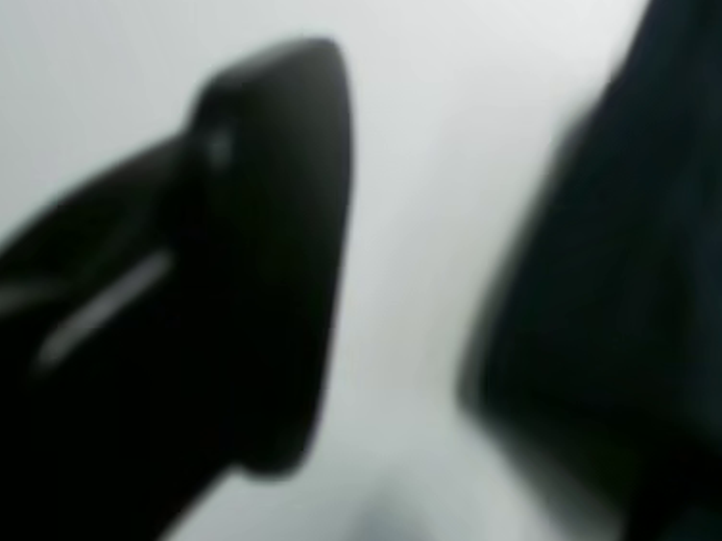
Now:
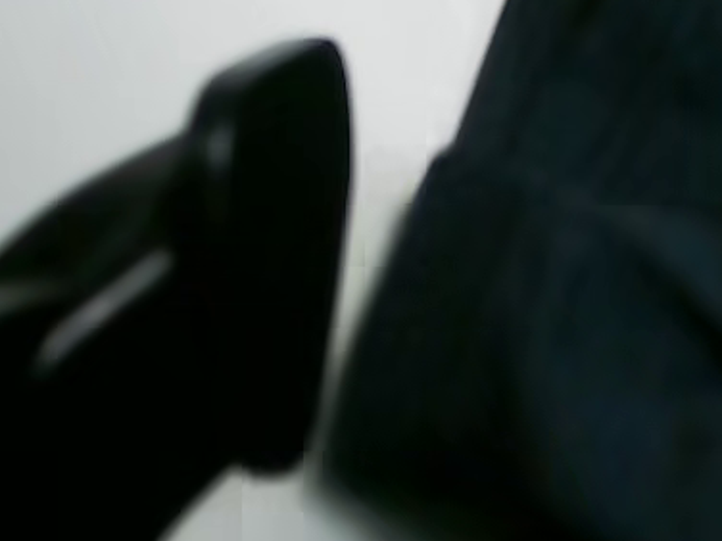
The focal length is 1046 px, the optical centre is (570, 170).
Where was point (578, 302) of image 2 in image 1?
out of view
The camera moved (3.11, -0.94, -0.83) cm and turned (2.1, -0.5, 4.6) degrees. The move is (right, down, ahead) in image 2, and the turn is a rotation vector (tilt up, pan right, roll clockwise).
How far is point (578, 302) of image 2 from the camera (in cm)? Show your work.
Match in image 1: out of view, so can't triangulate
Estimated depth ~ 19.0 cm
